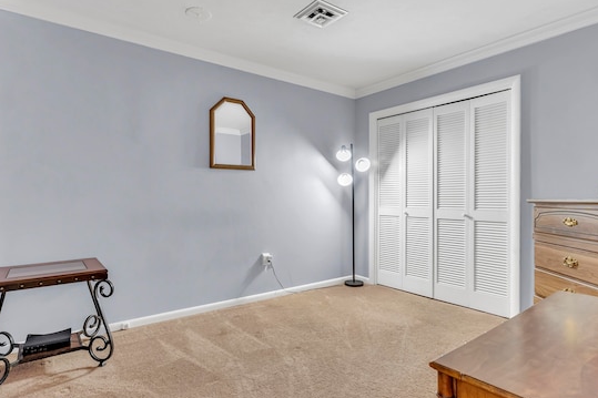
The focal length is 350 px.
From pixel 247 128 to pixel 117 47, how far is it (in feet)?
4.31

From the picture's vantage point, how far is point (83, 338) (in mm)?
2647

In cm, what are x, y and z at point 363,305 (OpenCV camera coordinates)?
(63, 105, 352)

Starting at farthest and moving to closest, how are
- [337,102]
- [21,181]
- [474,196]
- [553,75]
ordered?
[337,102], [474,196], [553,75], [21,181]

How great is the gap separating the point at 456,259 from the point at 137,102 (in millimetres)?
3302

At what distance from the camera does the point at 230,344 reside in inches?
102

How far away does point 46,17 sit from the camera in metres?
2.52

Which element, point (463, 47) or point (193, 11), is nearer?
point (193, 11)

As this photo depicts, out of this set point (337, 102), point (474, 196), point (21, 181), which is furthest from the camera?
point (337, 102)

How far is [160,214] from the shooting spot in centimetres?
304

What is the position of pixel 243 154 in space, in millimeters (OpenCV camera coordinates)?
(-561, -447, 3551)

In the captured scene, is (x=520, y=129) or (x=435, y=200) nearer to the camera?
(x=520, y=129)

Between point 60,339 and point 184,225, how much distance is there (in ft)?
4.09

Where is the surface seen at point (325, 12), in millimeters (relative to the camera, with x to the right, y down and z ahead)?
(197, -1395, 2641)

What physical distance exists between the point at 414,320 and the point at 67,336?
8.65ft

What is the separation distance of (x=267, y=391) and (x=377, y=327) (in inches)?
49.4

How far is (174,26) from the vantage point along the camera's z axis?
2.82m

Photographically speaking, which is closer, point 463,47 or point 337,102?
point 463,47

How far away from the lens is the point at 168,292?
121 inches

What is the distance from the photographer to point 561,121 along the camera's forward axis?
283 centimetres

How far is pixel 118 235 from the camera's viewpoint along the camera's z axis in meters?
2.83

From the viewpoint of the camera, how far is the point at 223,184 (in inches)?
135

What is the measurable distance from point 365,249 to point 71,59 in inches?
140
